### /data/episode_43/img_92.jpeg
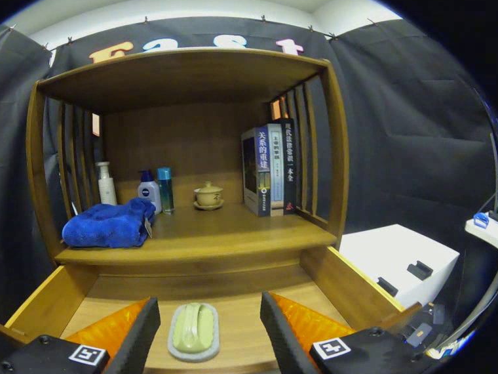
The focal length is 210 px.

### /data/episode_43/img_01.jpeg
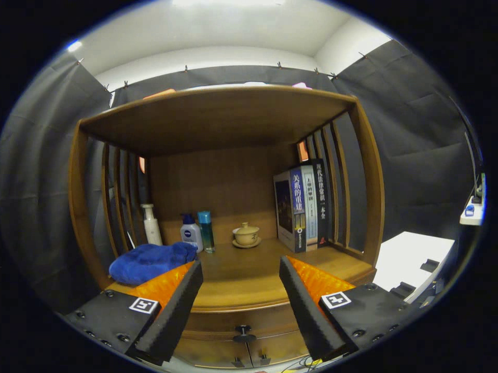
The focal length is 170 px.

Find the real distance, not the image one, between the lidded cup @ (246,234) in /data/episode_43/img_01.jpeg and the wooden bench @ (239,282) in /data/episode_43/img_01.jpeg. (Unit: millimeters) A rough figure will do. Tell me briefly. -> Somewhere around 200 millimetres.
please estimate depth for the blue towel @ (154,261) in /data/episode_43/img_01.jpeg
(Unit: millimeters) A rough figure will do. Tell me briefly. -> 276 millimetres.
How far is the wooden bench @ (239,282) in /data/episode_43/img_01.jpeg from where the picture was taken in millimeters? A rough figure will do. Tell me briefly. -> It's about 286 millimetres away.
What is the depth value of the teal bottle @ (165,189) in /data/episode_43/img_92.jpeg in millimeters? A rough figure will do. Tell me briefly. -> The camera is 564 millimetres from the teal bottle @ (165,189) in /data/episode_43/img_92.jpeg.
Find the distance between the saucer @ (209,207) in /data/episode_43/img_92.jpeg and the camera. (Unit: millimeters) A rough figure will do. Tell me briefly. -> I'd say 594 millimetres.
